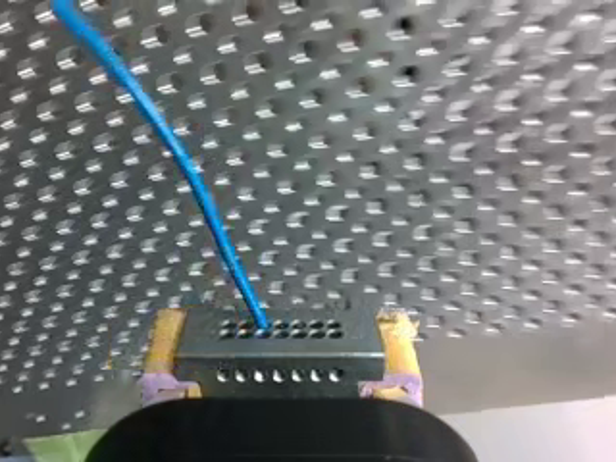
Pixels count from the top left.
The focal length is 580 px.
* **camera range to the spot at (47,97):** 26.0 centimeters
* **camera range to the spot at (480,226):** 28.9 centimeters
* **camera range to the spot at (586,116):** 25.5 centimeters
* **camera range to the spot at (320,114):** 26.1 centimeters
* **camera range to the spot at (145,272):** 31.3 centimeters
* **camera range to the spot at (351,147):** 27.0 centimeters
